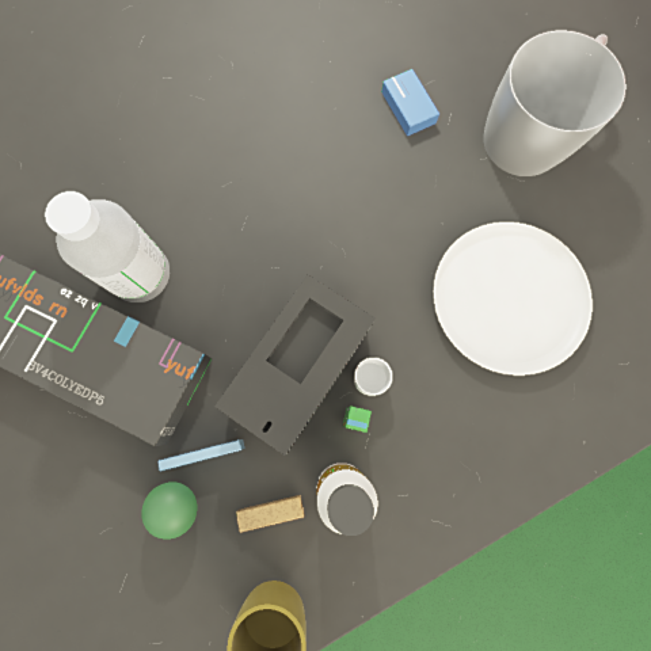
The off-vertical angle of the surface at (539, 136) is 1 degree.
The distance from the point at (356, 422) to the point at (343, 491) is 0.068 meters.
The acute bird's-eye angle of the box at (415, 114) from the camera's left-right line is 64 degrees.
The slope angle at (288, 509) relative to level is 1 degree.
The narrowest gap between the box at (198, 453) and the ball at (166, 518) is 0.010 meters.
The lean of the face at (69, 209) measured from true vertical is 90 degrees.
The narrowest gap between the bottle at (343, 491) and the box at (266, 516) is 0.014 meters.
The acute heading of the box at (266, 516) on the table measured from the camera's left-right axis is 13 degrees.
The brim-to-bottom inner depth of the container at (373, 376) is 0.021 meters.
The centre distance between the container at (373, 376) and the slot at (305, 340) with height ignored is 0.062 meters.
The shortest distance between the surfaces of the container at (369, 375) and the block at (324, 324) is 0.009 meters.
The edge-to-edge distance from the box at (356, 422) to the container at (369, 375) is 0.015 meters.
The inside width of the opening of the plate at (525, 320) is 0.139 meters.
